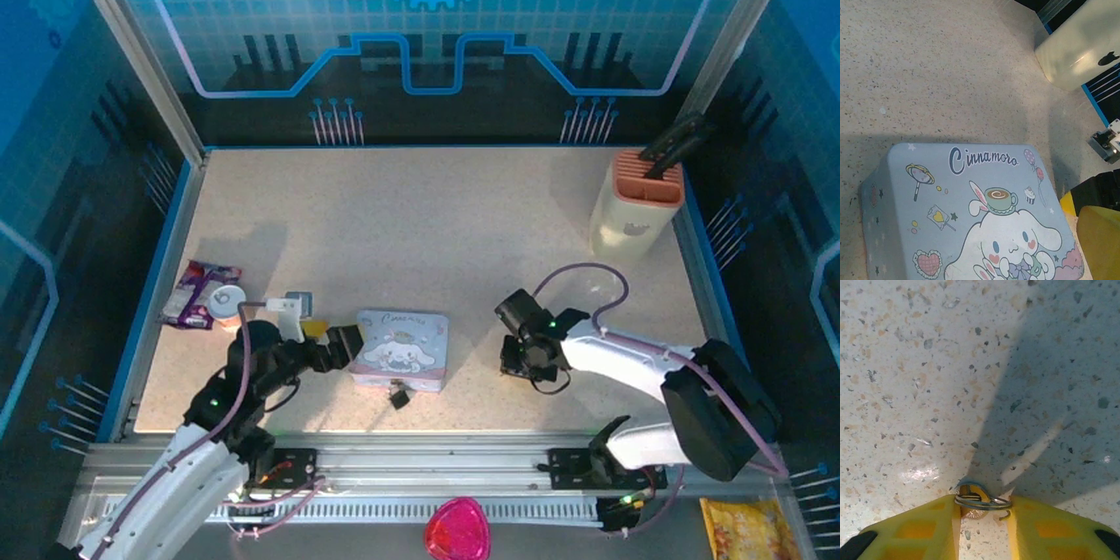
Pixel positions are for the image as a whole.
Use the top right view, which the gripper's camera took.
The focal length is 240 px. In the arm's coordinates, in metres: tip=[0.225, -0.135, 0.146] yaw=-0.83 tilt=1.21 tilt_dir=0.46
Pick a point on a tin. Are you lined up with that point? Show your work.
Tin: at (971, 210)
Spot straight below the gripper: (851, 262)
Error right in the picture: about 0.057 m
Error up in the picture: about 0.032 m
Picture right, in the arm's axes = (cos(yaw), sin(yaw)) = (cos(-0.83), sin(-0.83)) = (0.675, -0.738)
Picture up, in the arm's axes = (-sin(yaw), cos(yaw)) = (0.738, 0.675)
Move = error right * picture right + error up * picture up = 0.057 * (0.675, -0.738) + 0.032 * (0.738, 0.675) = (0.062, -0.020) m
Goal = tip + move = (0.225, -0.135) + (0.062, -0.020) = (0.287, -0.155) m
Distance to move = sqrt(0.062^2 + (-0.020)^2) = 0.065 m
Lined up (within 0.02 m)? 0.065 >= 0.02, so no
